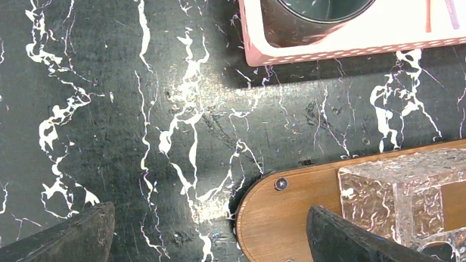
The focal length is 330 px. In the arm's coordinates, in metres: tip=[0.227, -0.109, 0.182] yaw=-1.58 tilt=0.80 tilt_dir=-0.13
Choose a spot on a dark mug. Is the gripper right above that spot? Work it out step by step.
Dark mug: pixel (321, 11)
Spot straight below the gripper: (190, 177)
Offset right in the picture: about 0.125 m
Offset up in the picture: about 0.157 m
Picture right, in the arm's axes = (cos(yaw), sin(yaw)) = (cos(-1.58), sin(-1.58)) = (-0.009, -1.000)
Picture up, in the arm's axes = (-sin(yaw), cos(yaw)) = (1.000, -0.009)
Move = offset right * picture right + offset up * picture up = 0.125 * (-0.009, -1.000) + 0.157 * (1.000, -0.009) = (0.156, -0.126) m
Target = tip + move = (0.227, -0.109) + (0.156, -0.126) = (0.383, -0.235) m
Distance to move = sqrt(0.156^2 + (-0.126)^2) = 0.201 m
Lined up (within 0.02 m)? 0.201 >= 0.02, so no
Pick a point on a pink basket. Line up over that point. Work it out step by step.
Pink basket: pixel (386, 26)
Spot straight below the gripper: (190, 177)
Offset right in the picture: about 0.192 m
Offset up in the picture: about 0.147 m
Picture right, in the arm's axes = (cos(yaw), sin(yaw)) = (cos(-1.58), sin(-1.58)) = (-0.009, -1.000)
Picture up, in the arm's axes = (-sin(yaw), cos(yaw)) = (1.000, -0.009)
Move = offset right * picture right + offset up * picture up = 0.192 * (-0.009, -1.000) + 0.147 * (1.000, -0.009) = (0.145, -0.193) m
Target = tip + move = (0.227, -0.109) + (0.145, -0.193) = (0.372, -0.302) m
Distance to move = sqrt(0.145^2 + (-0.193)^2) = 0.241 m
Lined up already (within 0.02 m)? 0.241 >= 0.02, so no
